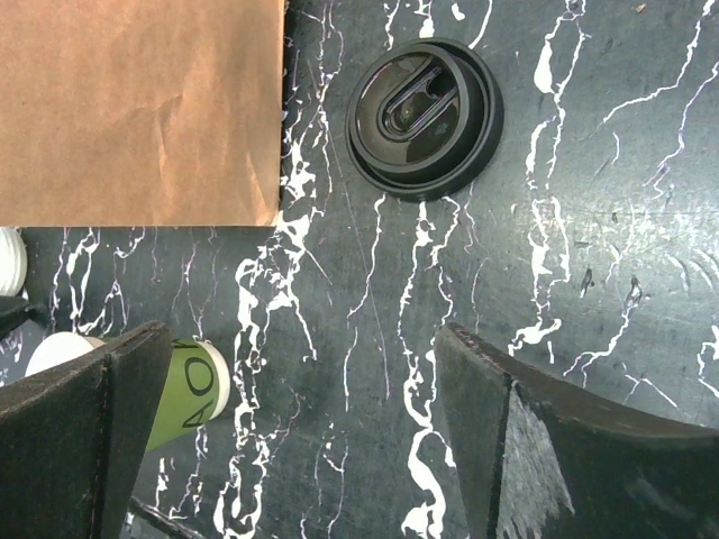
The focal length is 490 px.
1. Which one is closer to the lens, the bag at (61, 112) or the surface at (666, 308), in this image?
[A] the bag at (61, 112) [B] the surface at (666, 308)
A
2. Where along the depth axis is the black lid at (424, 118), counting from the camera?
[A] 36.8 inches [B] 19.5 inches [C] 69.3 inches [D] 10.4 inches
D
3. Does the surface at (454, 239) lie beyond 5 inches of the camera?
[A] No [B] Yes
B
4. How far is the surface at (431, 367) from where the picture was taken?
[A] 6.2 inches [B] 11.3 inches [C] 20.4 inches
B
